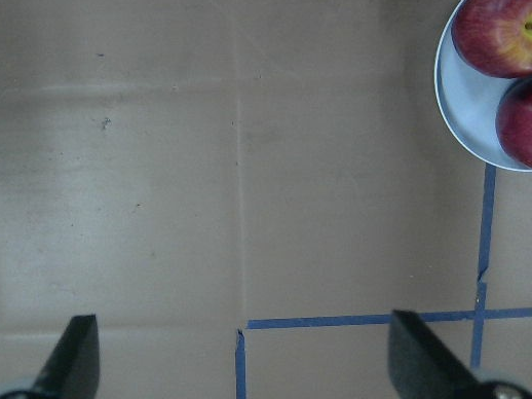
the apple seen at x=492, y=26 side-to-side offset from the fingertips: 20 cm right
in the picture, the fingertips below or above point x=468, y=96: below
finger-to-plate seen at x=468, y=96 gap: 35 cm
